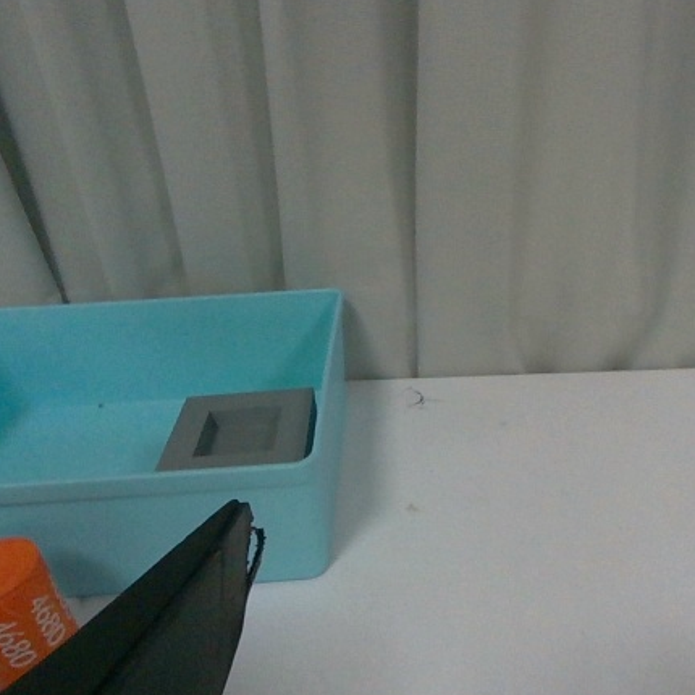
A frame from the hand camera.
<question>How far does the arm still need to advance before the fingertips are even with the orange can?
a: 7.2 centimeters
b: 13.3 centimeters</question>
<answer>b</answer>
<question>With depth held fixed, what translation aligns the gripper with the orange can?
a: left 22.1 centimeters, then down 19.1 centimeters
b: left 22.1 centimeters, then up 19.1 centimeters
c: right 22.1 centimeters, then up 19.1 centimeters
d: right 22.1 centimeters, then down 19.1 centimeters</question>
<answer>a</answer>
